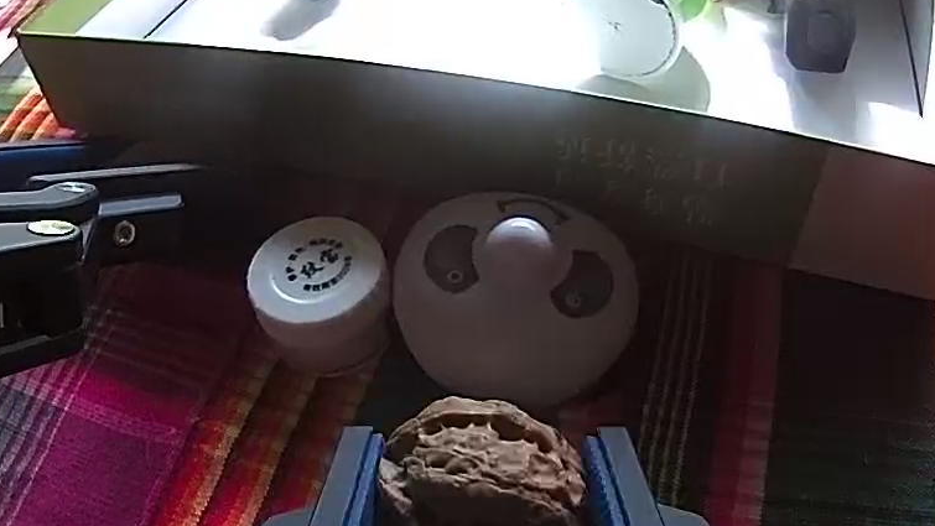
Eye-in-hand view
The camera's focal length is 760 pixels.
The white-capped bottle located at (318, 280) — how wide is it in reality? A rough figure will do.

About 3 centimeters

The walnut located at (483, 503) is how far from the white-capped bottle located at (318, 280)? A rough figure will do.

About 6 centimeters

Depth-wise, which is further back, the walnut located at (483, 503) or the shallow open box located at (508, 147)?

The shallow open box

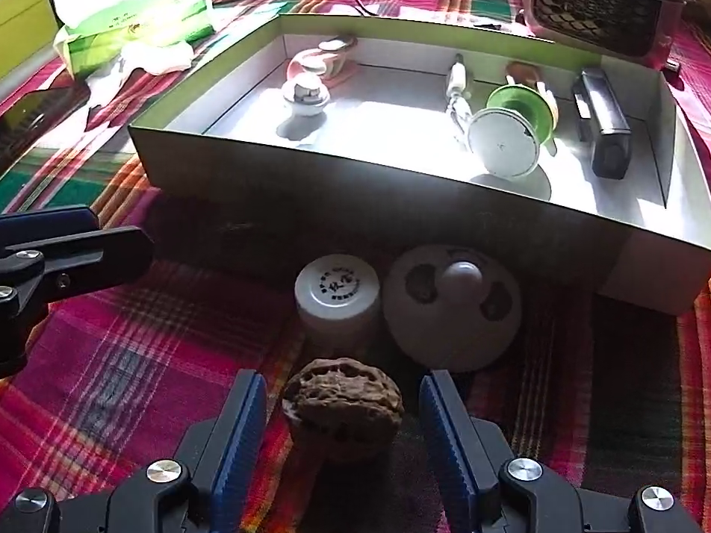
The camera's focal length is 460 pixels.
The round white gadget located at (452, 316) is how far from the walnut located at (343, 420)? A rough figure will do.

About 5 centimeters

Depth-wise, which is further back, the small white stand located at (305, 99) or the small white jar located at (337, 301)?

The small white stand

